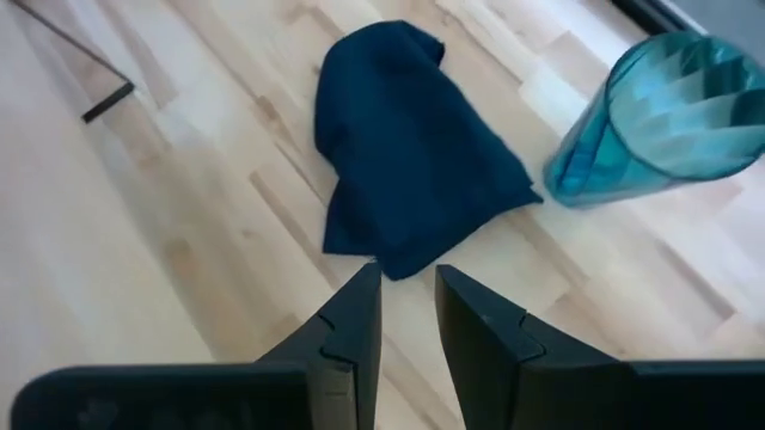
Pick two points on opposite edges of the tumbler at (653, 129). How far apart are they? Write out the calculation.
Actual span ≈ 8.5 cm
Edge pixels: (635, 45), (667, 188)
Span in pixels = √((667 - 635)² + (188 - 45)²) = 147 px
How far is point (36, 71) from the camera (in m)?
0.276
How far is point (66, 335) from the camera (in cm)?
23.8
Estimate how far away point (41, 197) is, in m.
0.257
